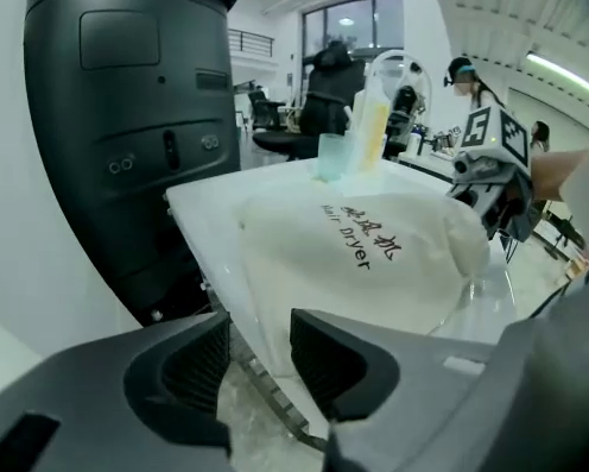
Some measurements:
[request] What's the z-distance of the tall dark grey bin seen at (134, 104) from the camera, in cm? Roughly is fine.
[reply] Around 20 cm.
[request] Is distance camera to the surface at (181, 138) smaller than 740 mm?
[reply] Yep.
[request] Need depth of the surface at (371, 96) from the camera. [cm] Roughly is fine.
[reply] Around 37 cm.
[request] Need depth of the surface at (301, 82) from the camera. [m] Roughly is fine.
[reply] Around 4.28 m.
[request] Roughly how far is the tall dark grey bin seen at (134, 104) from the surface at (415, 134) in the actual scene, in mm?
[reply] Around 1259 mm.
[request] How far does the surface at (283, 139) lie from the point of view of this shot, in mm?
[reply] Around 966 mm.
